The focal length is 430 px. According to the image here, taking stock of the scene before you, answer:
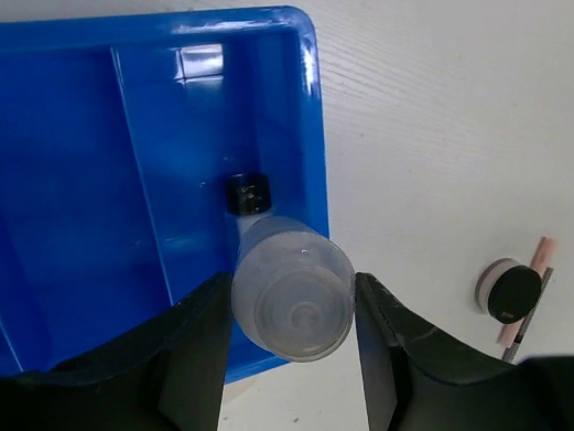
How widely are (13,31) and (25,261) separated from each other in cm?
15.5

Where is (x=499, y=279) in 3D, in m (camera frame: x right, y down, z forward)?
(0.207, 0.062, 0.405)

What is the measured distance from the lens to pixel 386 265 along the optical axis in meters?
0.375

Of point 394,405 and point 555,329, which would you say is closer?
point 394,405

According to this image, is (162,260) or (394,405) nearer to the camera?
(394,405)

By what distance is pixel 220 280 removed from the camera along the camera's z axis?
13.4cm

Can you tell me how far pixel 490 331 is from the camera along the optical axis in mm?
456

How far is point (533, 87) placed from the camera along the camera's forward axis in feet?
1.203

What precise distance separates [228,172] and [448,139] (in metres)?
0.186

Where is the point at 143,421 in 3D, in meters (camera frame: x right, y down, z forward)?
(-0.023, 0.033, 0.069)

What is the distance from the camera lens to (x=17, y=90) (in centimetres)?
24.4

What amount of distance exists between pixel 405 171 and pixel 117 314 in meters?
0.244

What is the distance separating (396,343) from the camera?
8.2 centimetres

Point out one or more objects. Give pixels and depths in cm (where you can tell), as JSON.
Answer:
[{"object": "blue tray", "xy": [75, 128], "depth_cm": 25.8}, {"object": "clear bottle", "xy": [290, 299]}]

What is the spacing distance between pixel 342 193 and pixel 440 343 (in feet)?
0.849

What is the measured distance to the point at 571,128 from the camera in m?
0.398

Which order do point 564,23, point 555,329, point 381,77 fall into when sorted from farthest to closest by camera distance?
point 555,329 > point 564,23 > point 381,77

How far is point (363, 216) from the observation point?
35.0 cm
